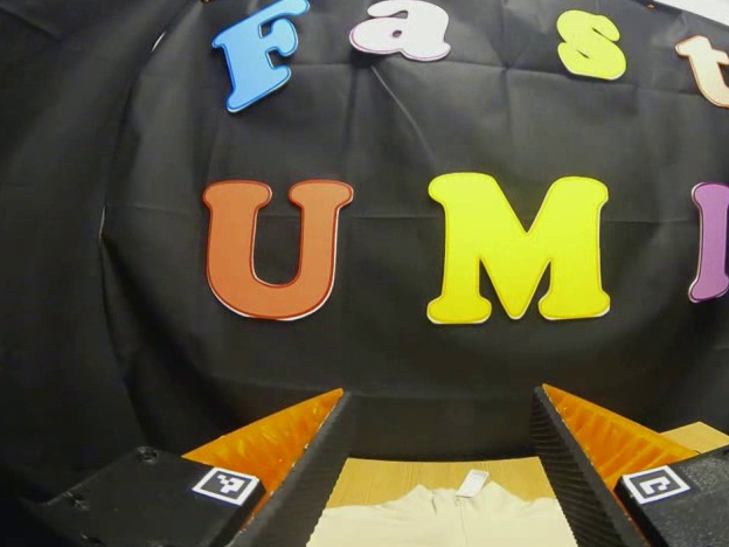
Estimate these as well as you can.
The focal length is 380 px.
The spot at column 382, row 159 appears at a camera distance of 65.5 centimetres.
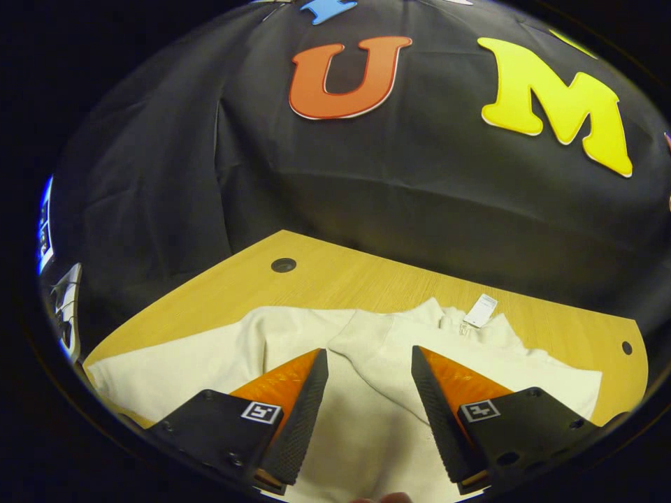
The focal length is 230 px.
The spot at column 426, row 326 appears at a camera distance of 29.6 centimetres.
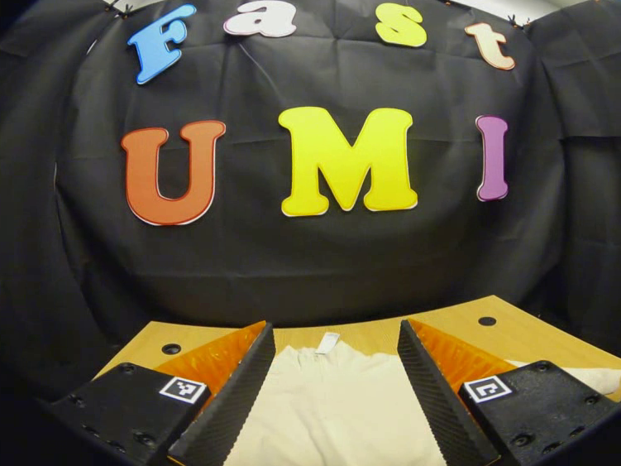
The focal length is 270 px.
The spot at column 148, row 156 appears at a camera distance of 59.4 centimetres.
